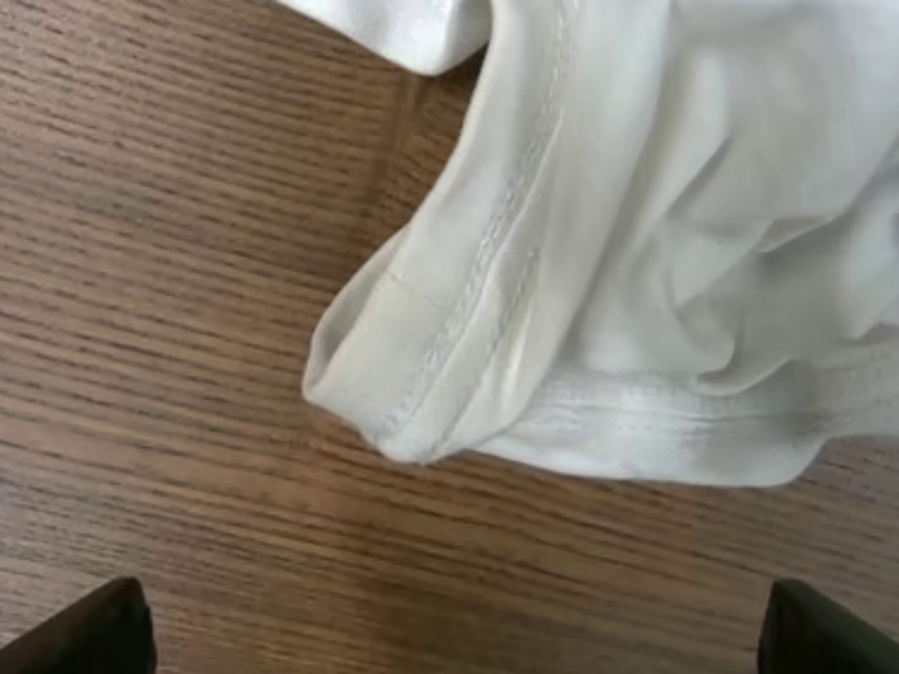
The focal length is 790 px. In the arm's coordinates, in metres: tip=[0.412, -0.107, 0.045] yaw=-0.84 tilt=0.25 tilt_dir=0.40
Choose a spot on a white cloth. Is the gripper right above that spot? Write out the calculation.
White cloth: pixel (749, 250)
Going straight down, the gripper lands at: (435, 453)
Gap right in the image ≈ 0.051 m
Gap up in the image ≈ 0.040 m
Image right, in the arm's axes = (cos(yaw), sin(yaw)) = (cos(-0.84), sin(-0.84)) = (0.667, -0.745)
Image up, in the arm's axes = (-sin(yaw), cos(yaw)) = (0.745, 0.667)
Move = gap right · image right + gap up · image up = 0.051 · (0.667, -0.745) + 0.040 · (0.745, 0.667) = (0.064, -0.011) m
Target = tip + move = (0.412, -0.107) + (0.064, -0.011) = (0.476, -0.118) m
Length of the move = √(0.064² + (-0.011)²) = 0.065 m
Lined up (within 0.02 m)? 0.065 ≥ 0.02, so no
